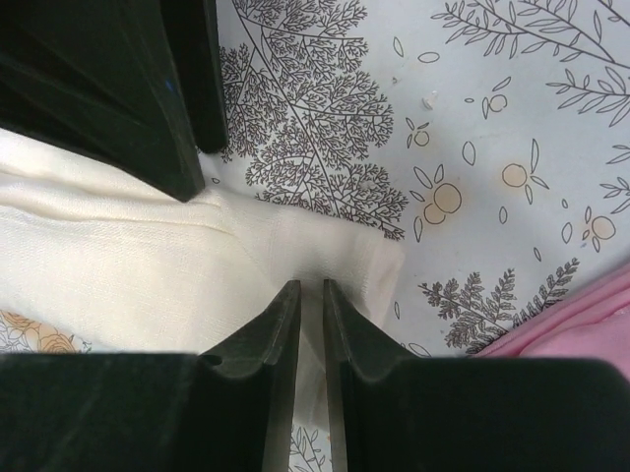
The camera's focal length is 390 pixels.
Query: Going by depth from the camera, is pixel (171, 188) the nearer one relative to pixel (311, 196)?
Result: yes
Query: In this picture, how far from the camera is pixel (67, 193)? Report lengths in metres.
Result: Relative to the camera, pixel (67, 193) sits at a depth of 0.169 m.
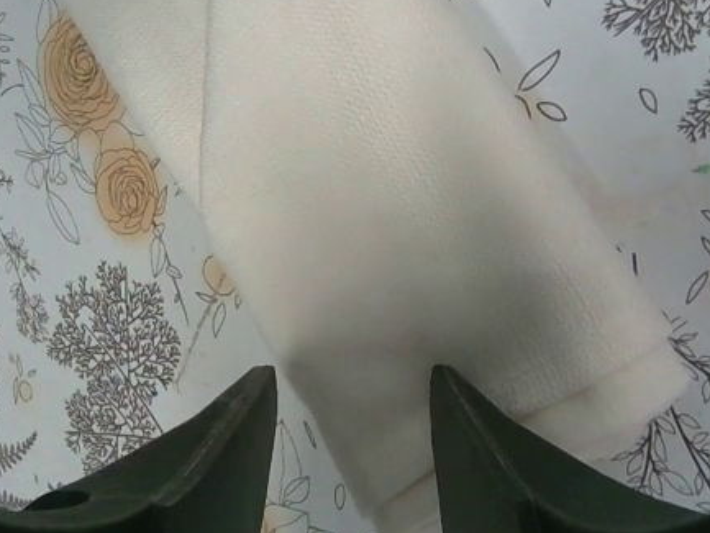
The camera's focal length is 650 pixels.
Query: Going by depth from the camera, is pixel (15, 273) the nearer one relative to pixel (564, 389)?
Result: no
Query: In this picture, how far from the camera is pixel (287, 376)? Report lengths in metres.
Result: Relative to the camera, pixel (287, 376) sits at a depth of 0.162 m.
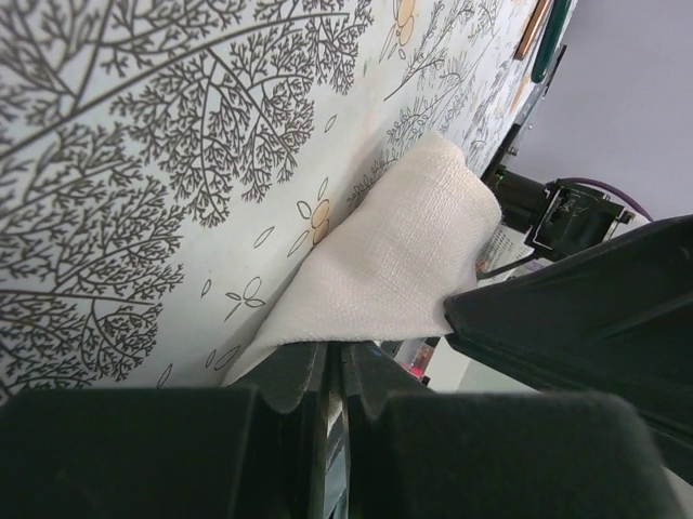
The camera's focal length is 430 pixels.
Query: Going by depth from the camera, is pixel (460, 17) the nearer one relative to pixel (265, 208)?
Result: no
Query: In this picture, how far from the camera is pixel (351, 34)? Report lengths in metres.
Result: Relative to the camera, pixel (351, 34) sits at a depth of 0.096 m.
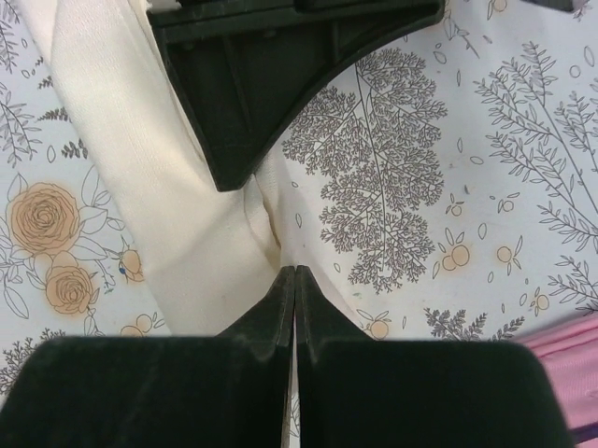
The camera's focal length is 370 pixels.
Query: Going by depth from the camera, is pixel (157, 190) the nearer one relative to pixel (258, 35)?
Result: no
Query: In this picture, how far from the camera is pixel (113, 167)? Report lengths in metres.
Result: Relative to the camera, pixel (113, 167) sits at a depth of 0.191 m.
